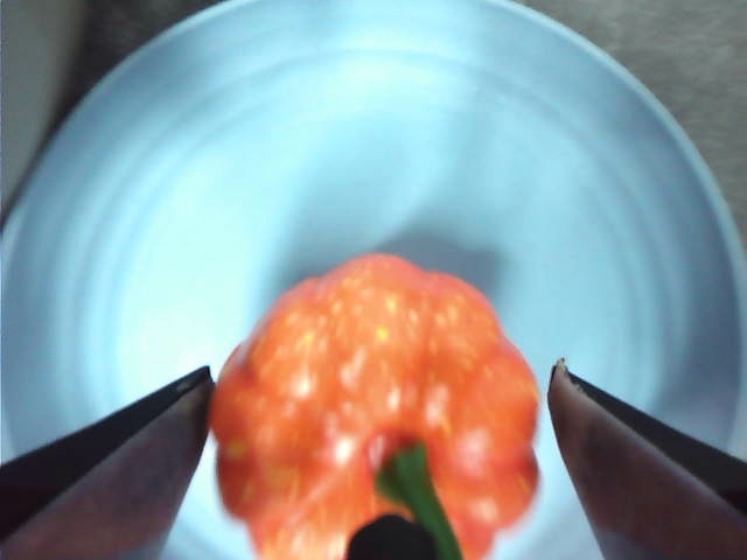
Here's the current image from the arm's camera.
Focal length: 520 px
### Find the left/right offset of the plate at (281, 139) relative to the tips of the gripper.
left: 3.1cm

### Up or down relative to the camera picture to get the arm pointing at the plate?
up

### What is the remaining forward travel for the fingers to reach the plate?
approximately 5.1cm

